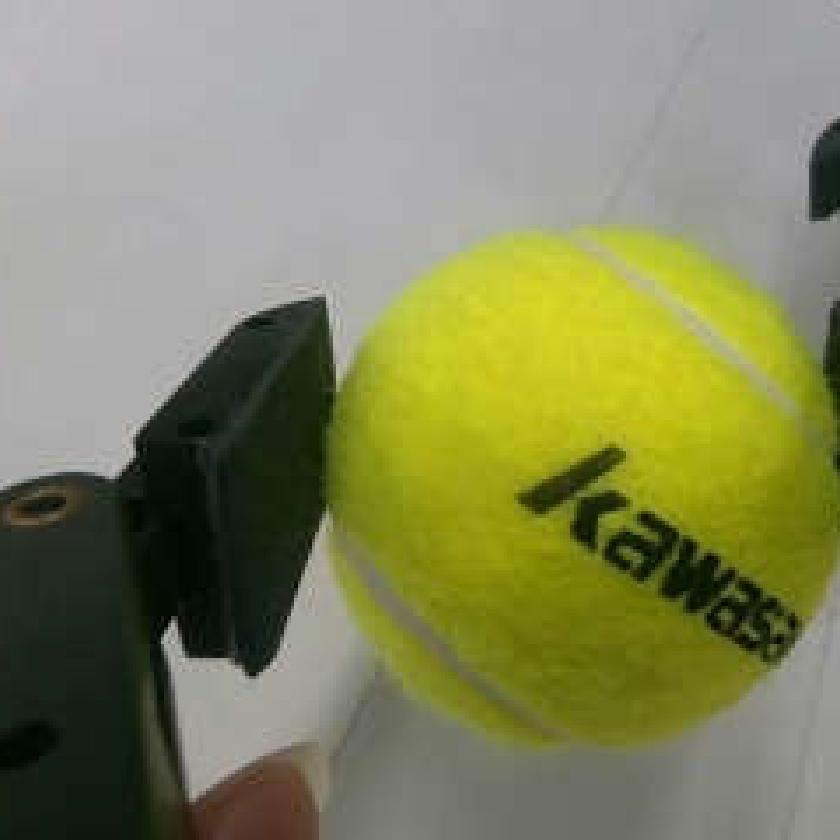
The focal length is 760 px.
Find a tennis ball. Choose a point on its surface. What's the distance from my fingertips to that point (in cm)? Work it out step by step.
Where the fingertips would meet: at (561, 387), depth ≈ 10.8 cm
Tennis ball: at (586, 488), depth ≈ 7.7 cm
Forward = object depth - fingertip depth = 7.7 - 10.8 = -3.1 cm
Right of the fingertips ≈ 0.1 cm
Down from the fingertips ≈ 1.2 cm
Distance = √(forward² + right² + down²) = √((-3.1)² + 0.1² + 1.2²) = 3.3 cm
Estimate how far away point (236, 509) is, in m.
0.075
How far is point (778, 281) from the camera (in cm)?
23.1
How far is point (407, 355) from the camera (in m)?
0.085
